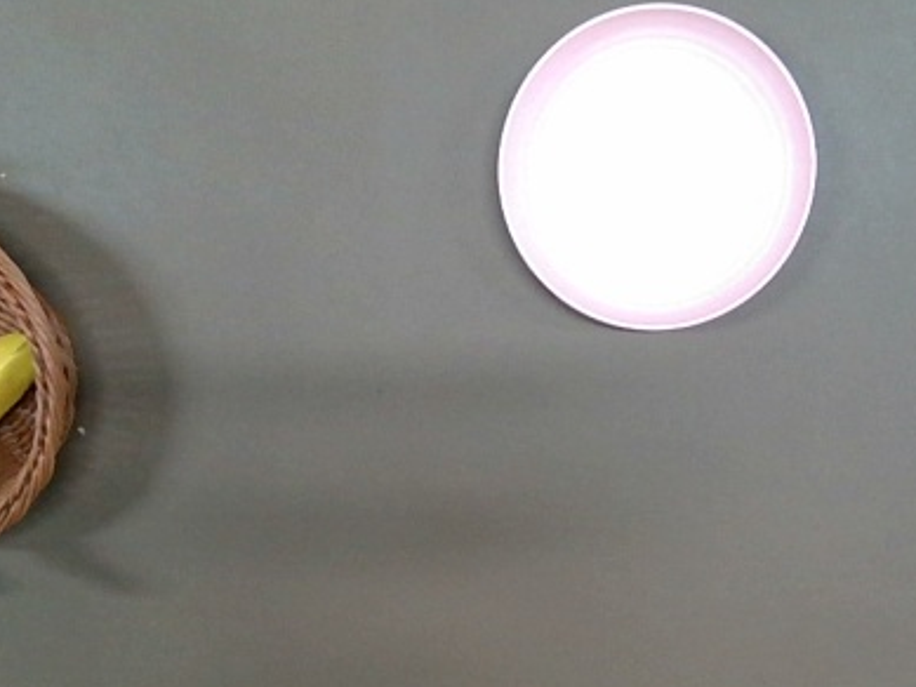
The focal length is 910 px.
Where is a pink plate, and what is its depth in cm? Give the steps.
Pixel: (658, 154)
Edges: (658, 5), (658, 328)
Size in pixels = 328 - 5 = 323 px
Real size ≈ 19.4 cm
Depth = focal length * real size / size in pixels = 910 * 19.4 / 323 = 54.7 cm
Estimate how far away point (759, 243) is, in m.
0.578
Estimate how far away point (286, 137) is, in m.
0.596
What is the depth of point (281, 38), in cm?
58.3
